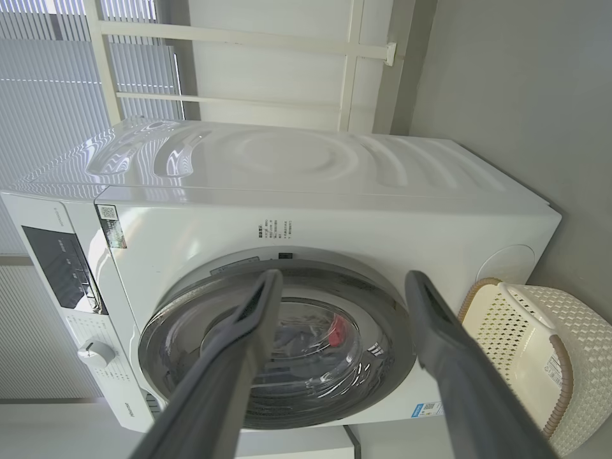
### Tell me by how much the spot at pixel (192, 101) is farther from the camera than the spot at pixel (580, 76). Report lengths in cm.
The spot at pixel (192, 101) is 59.0cm farther back.

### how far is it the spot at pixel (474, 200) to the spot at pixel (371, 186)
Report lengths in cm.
Roughly 15.9cm.

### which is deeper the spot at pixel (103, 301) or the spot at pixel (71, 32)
The farther one is the spot at pixel (71, 32).

